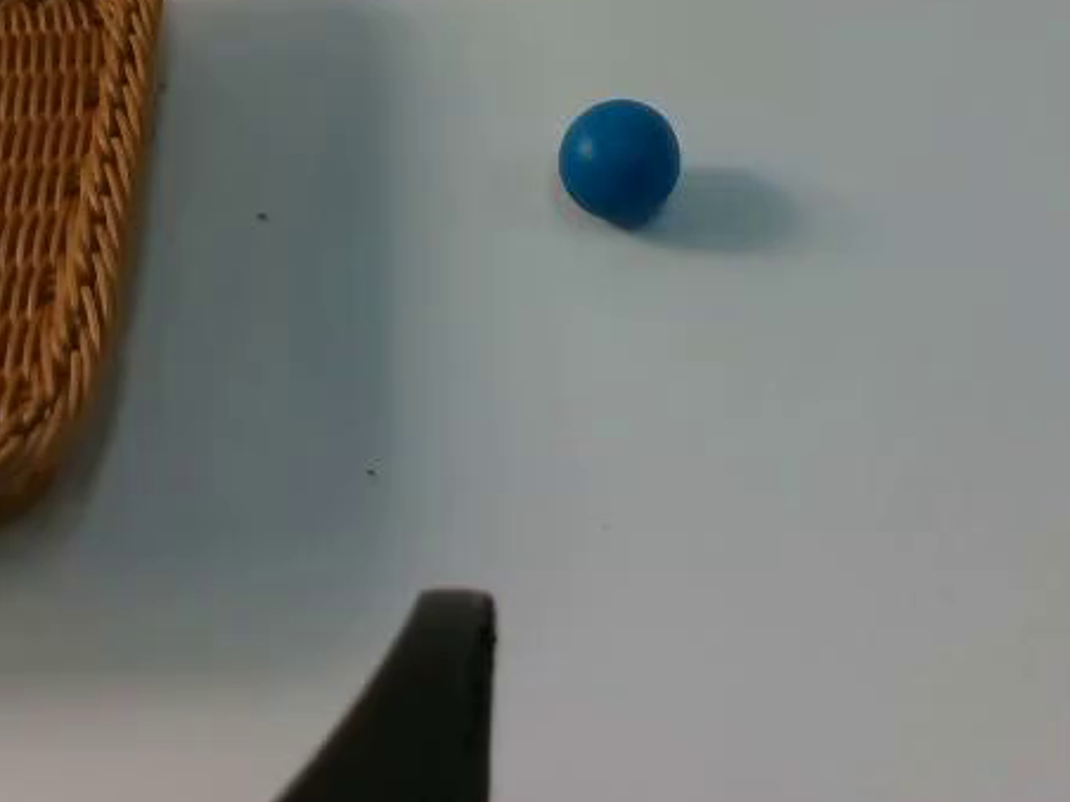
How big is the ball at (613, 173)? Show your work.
Real size ≈ 4.3 cm
Endpoints: (592, 216), (647, 106)
Size in pixels = √((647 - 592)² + (216 - 106)²) = 123 px
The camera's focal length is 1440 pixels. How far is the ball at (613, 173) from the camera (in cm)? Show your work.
Distance = focal length · real size / size in pixels = 1440 · 4.3 / 123 = 50.3 cm
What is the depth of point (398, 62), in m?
0.587
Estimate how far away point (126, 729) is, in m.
0.401
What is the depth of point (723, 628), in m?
0.425
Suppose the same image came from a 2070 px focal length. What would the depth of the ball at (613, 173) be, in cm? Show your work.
Distance = focal length · real size / size in pixels = 2070 · 4.3 / 123 = 72.4 cm
